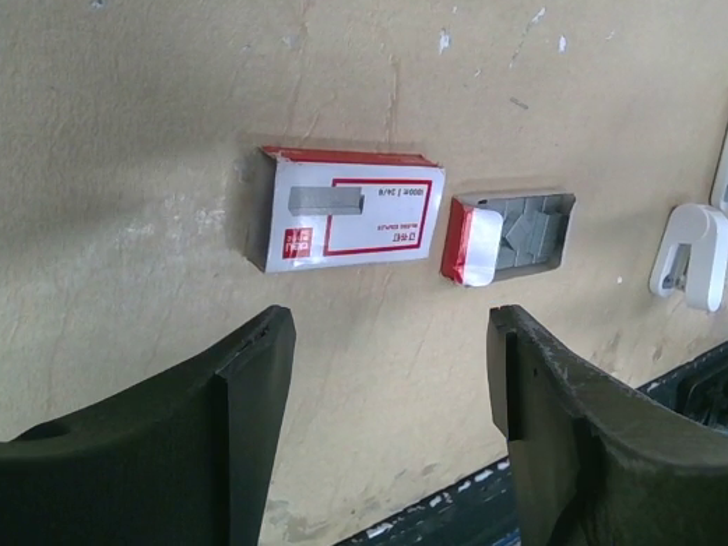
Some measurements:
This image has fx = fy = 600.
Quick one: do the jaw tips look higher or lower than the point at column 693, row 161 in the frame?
lower
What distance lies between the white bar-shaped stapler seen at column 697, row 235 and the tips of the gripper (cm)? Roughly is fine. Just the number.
29
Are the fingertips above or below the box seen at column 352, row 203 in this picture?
below
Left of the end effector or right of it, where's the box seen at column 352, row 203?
left
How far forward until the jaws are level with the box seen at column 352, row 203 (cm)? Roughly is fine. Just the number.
6
